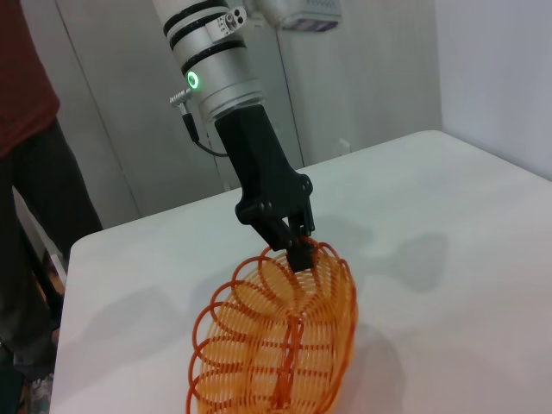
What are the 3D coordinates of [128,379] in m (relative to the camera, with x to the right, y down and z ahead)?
(-0.141, 0.157, 0.485)

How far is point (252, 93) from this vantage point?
401 mm

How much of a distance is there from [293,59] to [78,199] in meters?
0.750

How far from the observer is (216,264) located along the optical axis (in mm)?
632

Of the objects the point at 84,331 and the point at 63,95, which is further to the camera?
the point at 63,95

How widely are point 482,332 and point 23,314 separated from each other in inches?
53.21

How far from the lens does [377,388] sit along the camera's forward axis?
424 millimetres

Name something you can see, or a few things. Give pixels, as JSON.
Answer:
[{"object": "basket", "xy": [281, 346]}, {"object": "dark red shirt", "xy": [24, 95]}]

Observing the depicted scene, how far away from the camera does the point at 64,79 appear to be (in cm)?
160.7

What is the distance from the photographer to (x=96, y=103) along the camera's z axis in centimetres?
165.5

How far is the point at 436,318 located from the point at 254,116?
0.252 metres

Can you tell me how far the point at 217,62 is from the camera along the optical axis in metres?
0.392

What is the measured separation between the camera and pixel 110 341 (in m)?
0.538

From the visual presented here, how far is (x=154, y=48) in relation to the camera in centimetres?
160.6

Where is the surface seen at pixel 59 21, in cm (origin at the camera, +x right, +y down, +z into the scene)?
(-64.2, -54.2, 152.3)

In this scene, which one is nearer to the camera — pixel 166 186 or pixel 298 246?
pixel 298 246

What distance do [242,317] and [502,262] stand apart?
279 mm

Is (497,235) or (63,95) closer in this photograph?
(497,235)
